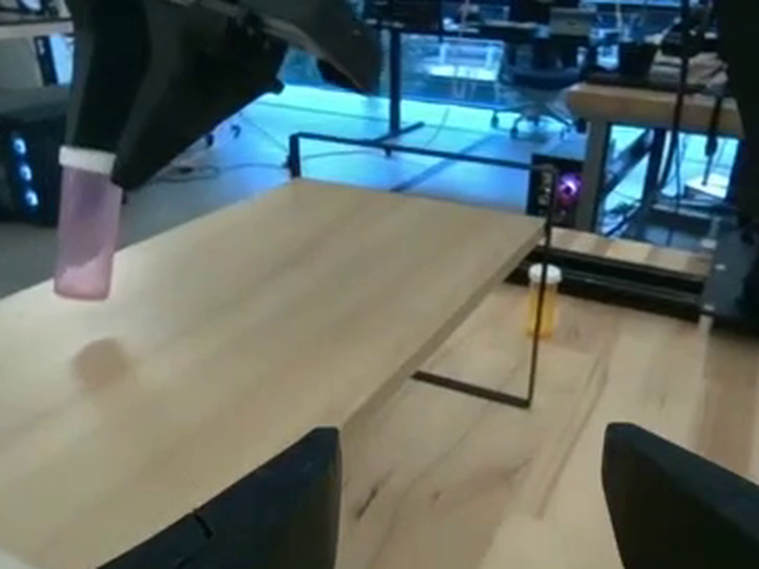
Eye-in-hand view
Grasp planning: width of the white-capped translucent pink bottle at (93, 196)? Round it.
2 cm
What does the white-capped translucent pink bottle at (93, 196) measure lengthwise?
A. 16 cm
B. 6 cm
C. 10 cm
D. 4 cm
B. 6 cm
